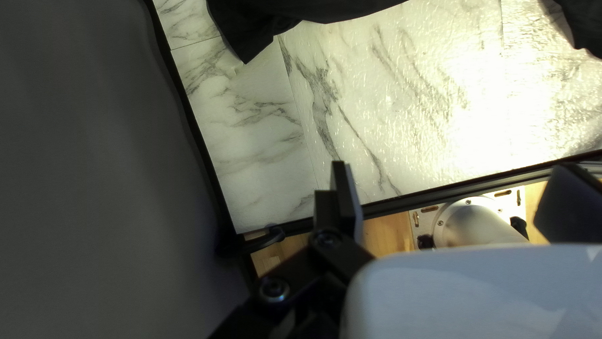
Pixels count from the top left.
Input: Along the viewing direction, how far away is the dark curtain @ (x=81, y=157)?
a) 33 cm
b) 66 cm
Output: a
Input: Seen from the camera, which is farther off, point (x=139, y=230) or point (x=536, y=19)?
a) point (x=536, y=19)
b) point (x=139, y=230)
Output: a
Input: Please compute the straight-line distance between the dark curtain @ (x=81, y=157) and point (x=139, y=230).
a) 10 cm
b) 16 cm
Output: a
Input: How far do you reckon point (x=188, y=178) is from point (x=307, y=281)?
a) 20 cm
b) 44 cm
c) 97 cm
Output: b
